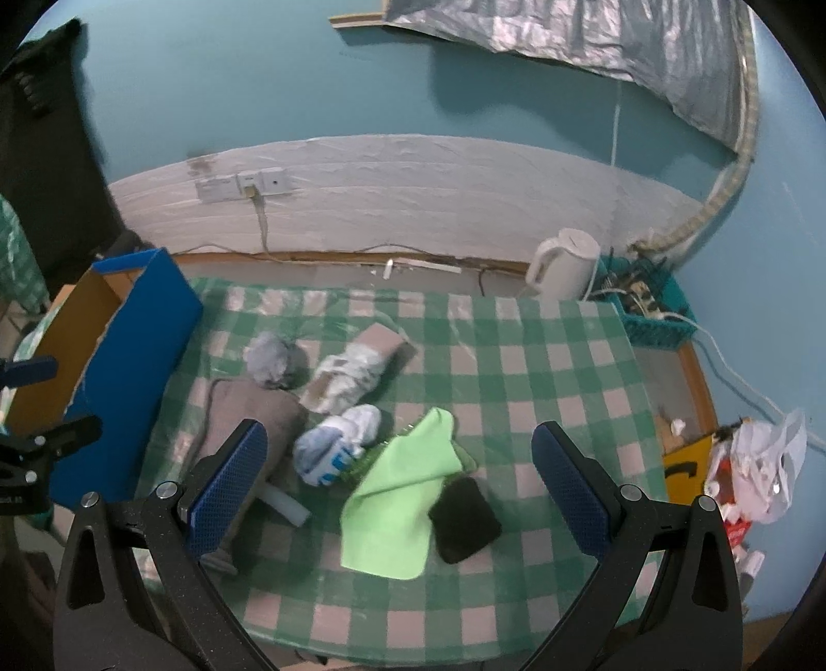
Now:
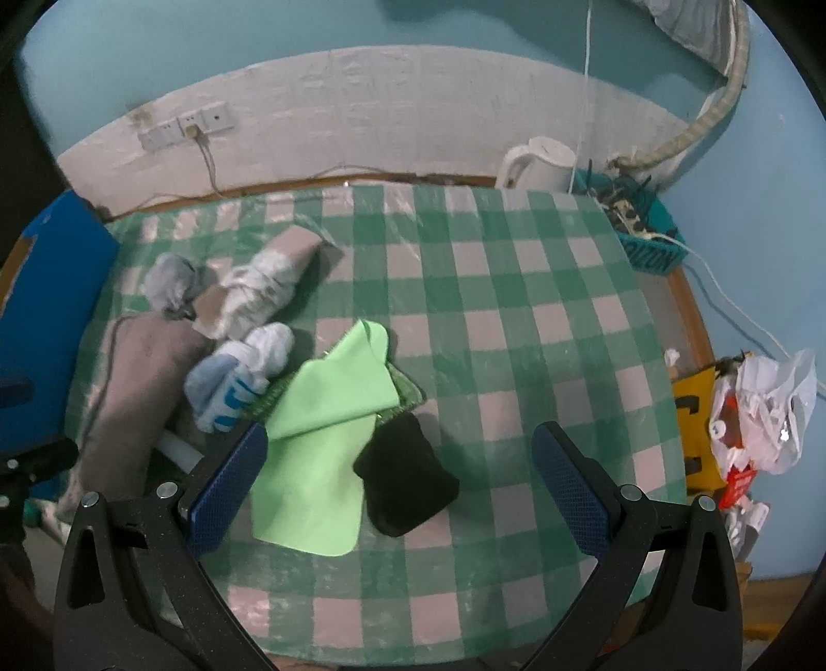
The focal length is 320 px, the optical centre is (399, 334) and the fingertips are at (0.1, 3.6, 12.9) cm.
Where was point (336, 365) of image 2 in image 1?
[416, 440]
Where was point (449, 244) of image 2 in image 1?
[498, 348]
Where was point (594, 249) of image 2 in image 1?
[609, 350]
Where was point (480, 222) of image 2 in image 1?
[522, 329]
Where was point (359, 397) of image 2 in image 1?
[431, 464]
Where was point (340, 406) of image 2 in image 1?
[418, 470]
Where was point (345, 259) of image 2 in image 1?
[417, 355]
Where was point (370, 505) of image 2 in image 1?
[436, 540]
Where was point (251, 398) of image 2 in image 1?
[351, 462]
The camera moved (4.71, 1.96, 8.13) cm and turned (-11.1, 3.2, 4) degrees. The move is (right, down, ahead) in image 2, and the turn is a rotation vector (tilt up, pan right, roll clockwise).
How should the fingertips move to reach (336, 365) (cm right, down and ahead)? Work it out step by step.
Match in image 1: (416, 440)
Lens distortion: small
With the camera's turn undone = (416, 440) rotated by (11.1, -3.2, -4) degrees = (403, 374)
Shift in x = 403 - 336 = 67 px
Pixels from centre = 403 - 399 = 4 px
Depth = (focal length × move right - pixels from centre × move ahead) / shift = (320 × 4.71 - 4 × 8.13) / 67 = (1507.2 - 32.52) / 67 = 1474.68 / 67 = 22.0 cm
Right of the camera = (x - centre x) × depth / focal length = (336 - 399) × 22.0 / 320 = -4.3 cm
Down from the camera = (y - centre y) × depth / focal length = (365 - 334) × 22.0 / 320 = 2.1 cm
From the fingertips = (right, down, depth) - fingertips = (-4.3, 2.1, 22.0) - (0.1, 3.6, 12.9) = (-4.4, -1.5, 9.1) cm
Between the fingers? no
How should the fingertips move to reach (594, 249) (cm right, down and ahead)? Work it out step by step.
Match in image 1: (609, 350)
Lens distortion: too large to triangulate
Depth ≈ 26.5 cm
Right of the camera ≈ 19.3 cm
Down from the camera ≈ -8.4 cm
From the fingertips = (right, down, depth) - fingertips = (19.3, -8.4, 26.5) - (0.1, 3.6, 12.9) = (19.2, -12.0, 13.6) cm
Between the fingers? no
